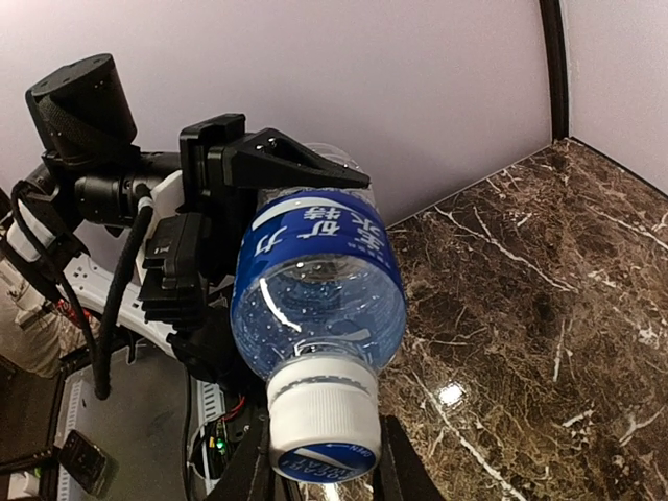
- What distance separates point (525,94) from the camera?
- Roughly 58.1 cm.
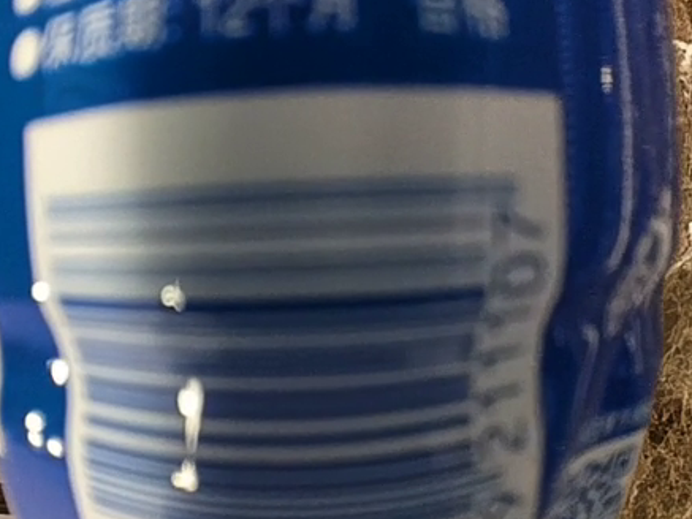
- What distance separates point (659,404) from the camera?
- Roughly 32.6 cm.
